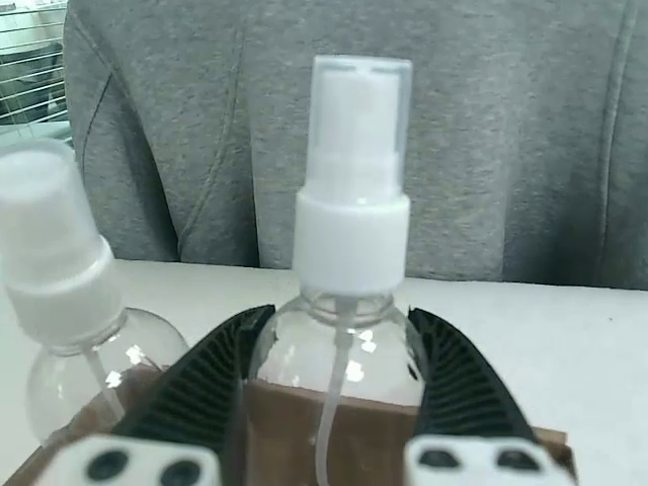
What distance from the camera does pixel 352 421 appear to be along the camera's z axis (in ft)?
0.324

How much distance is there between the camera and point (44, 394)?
109 mm

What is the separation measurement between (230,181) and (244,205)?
2.0 cm

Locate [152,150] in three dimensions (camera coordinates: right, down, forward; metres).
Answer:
(-0.137, -0.071, 0.348)

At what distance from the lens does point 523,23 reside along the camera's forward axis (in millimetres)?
223

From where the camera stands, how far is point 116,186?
37.6 cm

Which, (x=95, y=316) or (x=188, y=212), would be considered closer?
(x=95, y=316)

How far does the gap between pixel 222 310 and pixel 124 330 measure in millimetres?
177

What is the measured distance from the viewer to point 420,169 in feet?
0.842

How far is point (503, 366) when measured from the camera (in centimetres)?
22.1

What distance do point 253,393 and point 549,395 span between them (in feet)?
0.511

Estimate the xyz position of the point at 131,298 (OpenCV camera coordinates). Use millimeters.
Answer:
(-138, 38, 313)

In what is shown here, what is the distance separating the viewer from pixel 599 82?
234 millimetres

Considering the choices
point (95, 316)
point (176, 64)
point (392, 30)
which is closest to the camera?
point (95, 316)

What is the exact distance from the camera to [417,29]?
0.228 meters

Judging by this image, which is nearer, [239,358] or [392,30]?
[239,358]

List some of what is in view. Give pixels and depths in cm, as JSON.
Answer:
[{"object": "free bottle", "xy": [56, 294], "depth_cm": 9.5}]

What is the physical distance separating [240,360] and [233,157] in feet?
0.756
